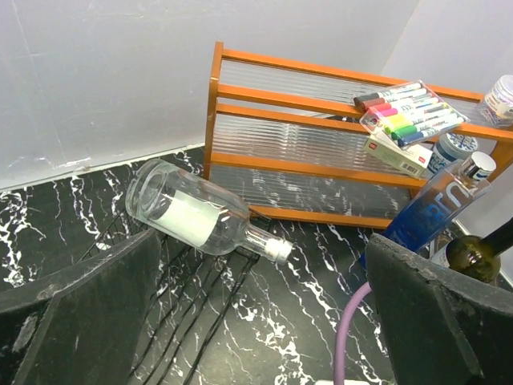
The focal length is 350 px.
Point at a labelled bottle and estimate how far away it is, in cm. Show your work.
Position in the image: (178, 202)
Edge pixels: (132, 180), (287, 256)
Size in pixels = √((287 - 132)² + (256 - 180)²) = 173 px
True size ≈ 23.1 cm
Distance = focal length × true size / size in pixels = 350 × 23.1 / 173 = 46.7 cm
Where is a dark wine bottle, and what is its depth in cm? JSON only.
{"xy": [468, 256], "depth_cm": 48.6}
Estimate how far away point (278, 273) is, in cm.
63.2
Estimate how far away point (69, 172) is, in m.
0.68
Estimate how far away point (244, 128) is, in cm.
62.4
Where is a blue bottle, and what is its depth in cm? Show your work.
Position in the image: (457, 186)
Edge pixels: (425, 183), (454, 216)
Size in pixels = √((454 - 425)² + (216 - 183)²) = 44 px
True size ≈ 6.1 cm
Distance = focal length × true size / size in pixels = 350 × 6.1 / 44 = 48.5 cm
